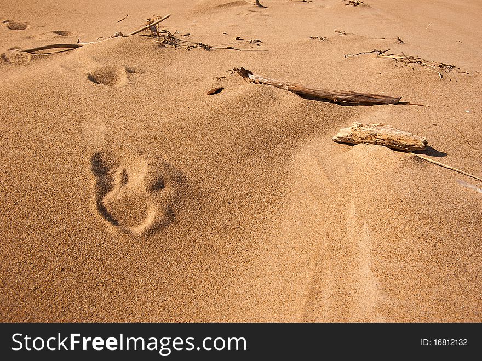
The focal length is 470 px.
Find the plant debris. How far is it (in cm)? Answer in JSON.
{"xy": [422, 62], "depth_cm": 156.5}
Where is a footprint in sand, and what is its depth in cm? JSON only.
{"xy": [135, 192], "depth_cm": 97.4}
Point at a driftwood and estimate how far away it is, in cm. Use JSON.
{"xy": [323, 92], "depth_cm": 128.8}
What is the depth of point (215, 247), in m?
0.935
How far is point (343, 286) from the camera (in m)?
0.869
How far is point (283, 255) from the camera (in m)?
0.928
